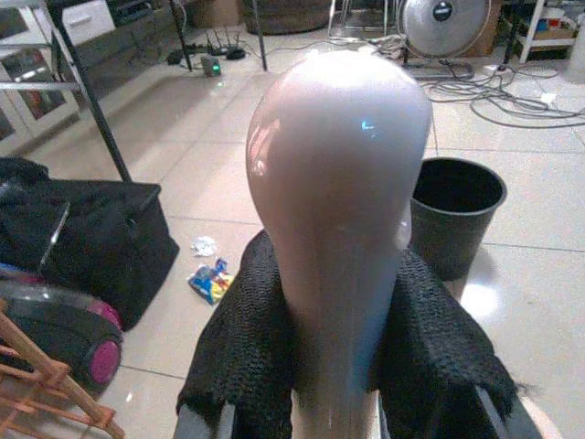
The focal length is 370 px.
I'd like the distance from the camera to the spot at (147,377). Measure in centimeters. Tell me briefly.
The range from the camera to the spot at (147,377) is 80 centimeters.
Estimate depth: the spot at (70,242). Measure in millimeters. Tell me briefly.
The camera is separated from the spot at (70,242) by 761 millimeters.
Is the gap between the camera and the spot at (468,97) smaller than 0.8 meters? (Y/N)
N
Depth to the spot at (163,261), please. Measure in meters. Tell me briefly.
The spot at (163,261) has a depth from the camera of 0.99 meters.
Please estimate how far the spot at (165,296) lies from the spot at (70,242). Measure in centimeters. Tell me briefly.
The distance of the spot at (165,296) from the spot at (70,242) is about 28 centimeters.
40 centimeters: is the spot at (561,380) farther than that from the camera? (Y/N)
Y
